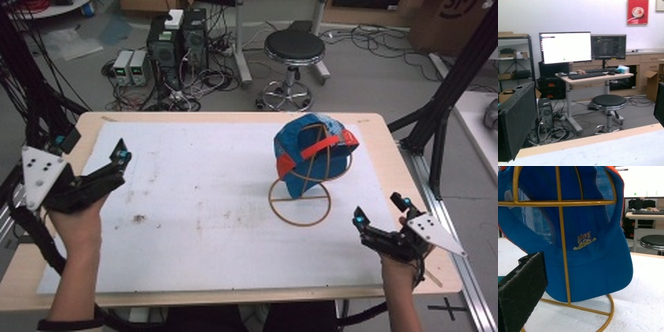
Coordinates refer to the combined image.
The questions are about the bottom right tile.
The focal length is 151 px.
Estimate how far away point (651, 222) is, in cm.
262.9
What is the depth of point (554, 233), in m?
0.230
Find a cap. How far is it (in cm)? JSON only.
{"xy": [593, 245], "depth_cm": 24.3}
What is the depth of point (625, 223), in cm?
295.4
